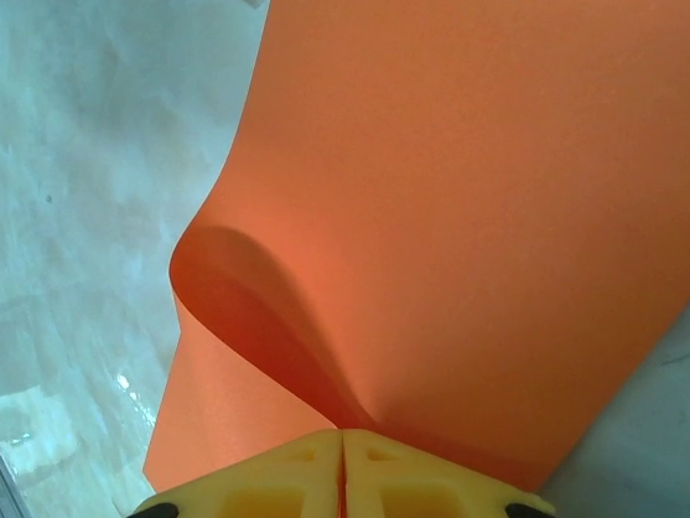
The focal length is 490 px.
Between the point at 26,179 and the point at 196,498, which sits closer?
the point at 196,498

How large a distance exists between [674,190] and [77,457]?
228 mm

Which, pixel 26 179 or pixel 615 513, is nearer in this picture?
pixel 615 513

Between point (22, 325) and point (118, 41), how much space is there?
0.15 m

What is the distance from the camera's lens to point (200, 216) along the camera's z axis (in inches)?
5.01

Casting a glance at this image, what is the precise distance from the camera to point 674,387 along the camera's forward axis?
6.6 centimetres

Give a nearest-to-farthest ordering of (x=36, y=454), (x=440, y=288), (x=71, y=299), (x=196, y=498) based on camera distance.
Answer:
(x=196, y=498) < (x=440, y=288) < (x=71, y=299) < (x=36, y=454)

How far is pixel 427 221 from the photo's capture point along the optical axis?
0.09 metres

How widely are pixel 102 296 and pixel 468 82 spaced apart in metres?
0.15

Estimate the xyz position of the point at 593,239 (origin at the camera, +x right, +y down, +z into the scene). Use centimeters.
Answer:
(3.7, -0.3, 7.2)

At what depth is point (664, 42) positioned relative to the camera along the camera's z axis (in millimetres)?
64

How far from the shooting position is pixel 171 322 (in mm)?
144

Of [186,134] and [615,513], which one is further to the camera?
[186,134]

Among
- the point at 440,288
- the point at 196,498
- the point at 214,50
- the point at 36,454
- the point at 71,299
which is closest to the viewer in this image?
the point at 196,498

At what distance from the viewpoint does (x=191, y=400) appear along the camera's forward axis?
0.14 meters

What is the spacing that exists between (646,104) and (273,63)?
0.07 meters

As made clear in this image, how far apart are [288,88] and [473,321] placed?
0.06 meters

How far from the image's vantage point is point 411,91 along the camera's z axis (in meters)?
0.09

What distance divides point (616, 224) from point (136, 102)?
131 millimetres

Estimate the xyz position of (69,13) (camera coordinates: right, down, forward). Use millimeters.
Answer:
(-93, -84, 164)

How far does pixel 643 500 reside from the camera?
0.229 feet

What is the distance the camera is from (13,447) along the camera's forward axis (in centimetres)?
25.7

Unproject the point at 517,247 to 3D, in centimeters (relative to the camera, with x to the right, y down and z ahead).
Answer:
(2.8, -0.2, 7.9)
